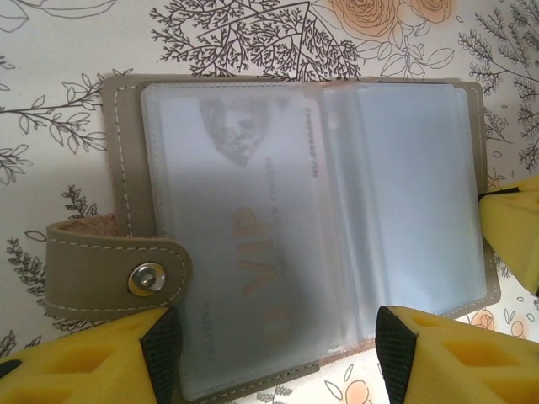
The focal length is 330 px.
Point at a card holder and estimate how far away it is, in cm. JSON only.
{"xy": [292, 188], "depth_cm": 11.5}
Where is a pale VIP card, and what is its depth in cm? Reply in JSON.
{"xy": [237, 159], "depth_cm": 11.0}
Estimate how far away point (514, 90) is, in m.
0.175
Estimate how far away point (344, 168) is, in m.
0.124
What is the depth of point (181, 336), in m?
0.094
